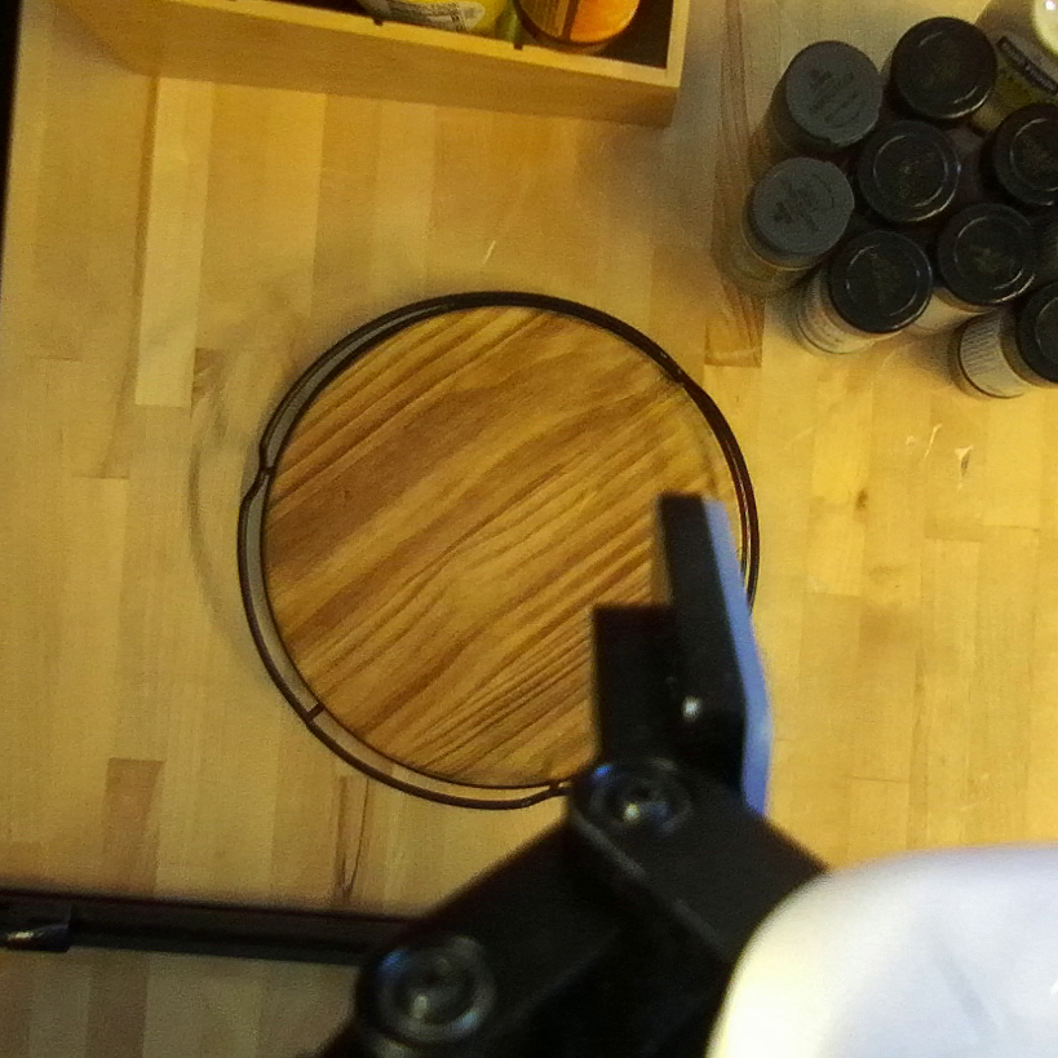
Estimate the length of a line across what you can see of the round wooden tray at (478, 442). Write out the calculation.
Actual size ≈ 24.5 cm
Edges: (303, 717), (655, 346)
Size in the image = sqrt((655 - 303)^2 + (717 - 346)^2) = 511 px
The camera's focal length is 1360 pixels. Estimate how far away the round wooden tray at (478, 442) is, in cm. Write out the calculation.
Distance = focal length * actual size / size in the image = 1360 * 24.5 / 511 = 65.2 cm
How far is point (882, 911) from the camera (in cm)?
7.8
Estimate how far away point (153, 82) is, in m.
0.681
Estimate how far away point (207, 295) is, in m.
0.678
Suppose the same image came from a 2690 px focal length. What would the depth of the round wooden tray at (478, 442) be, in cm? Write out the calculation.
Distance = focal length * actual size / size in the image = 2690 * 24.5 / 511 = 129.0 cm
